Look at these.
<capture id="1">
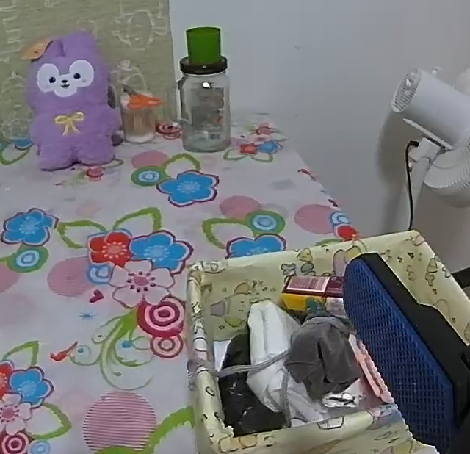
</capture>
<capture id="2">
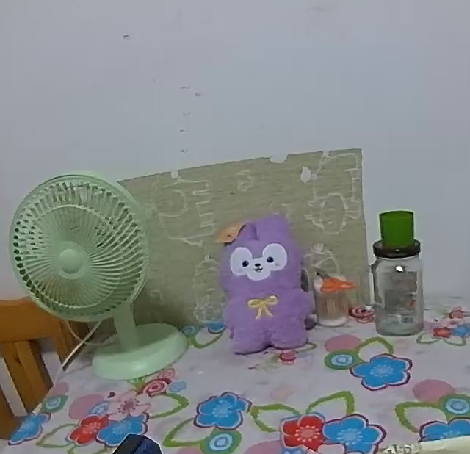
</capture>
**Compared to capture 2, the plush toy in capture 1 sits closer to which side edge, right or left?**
Left.

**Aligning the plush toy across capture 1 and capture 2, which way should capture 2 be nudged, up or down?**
Up.

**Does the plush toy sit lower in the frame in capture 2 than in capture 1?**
Yes.

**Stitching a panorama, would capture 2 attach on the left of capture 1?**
Yes.

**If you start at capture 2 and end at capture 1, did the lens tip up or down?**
Down.

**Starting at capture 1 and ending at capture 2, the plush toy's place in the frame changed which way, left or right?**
Right.

